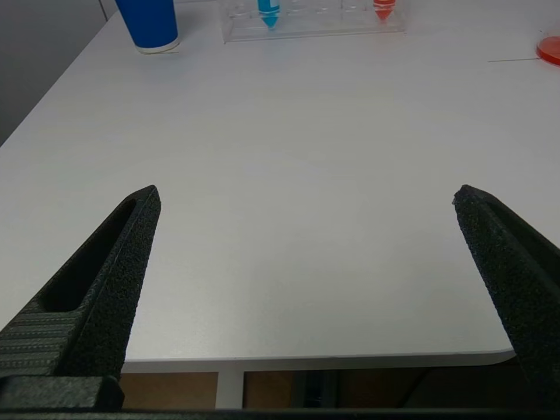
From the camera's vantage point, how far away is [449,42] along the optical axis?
46.0 cm

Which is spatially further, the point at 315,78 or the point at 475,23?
the point at 475,23

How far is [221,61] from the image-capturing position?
1.525 ft

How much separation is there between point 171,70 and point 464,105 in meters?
0.334

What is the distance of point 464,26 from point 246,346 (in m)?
0.498

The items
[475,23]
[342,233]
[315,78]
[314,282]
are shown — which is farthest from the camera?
[475,23]

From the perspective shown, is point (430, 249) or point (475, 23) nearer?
point (430, 249)

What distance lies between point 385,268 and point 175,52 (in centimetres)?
40.8

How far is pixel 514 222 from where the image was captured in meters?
0.098

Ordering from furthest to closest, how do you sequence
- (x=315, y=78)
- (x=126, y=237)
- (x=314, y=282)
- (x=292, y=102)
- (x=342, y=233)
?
(x=315, y=78)
(x=292, y=102)
(x=342, y=233)
(x=314, y=282)
(x=126, y=237)

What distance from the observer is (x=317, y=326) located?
216 mm

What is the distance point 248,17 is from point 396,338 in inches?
18.16

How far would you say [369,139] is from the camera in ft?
1.096

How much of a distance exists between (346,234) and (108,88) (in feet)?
1.125

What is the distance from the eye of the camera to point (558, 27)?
17.00 inches

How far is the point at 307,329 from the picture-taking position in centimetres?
21.6

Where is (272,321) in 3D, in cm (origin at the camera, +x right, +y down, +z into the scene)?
(-0.4, 6.5, 22.0)

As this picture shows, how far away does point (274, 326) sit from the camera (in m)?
0.218

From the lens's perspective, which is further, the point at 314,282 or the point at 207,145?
the point at 207,145

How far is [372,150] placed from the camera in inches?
12.78

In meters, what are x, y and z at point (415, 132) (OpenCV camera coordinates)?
(0.122, -0.070, 0.338)

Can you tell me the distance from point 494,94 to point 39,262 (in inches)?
16.79

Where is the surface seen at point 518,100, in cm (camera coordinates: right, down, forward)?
(23.2, -10.6, 36.3)
